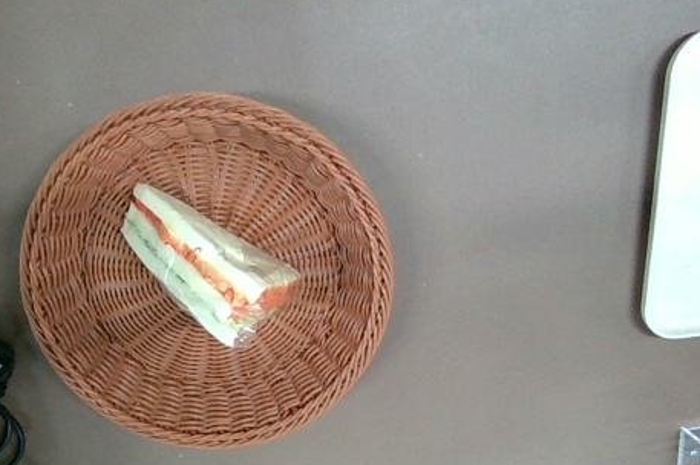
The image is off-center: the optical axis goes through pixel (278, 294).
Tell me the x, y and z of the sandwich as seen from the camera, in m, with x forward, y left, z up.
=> 0.418, 0.033, 0.006
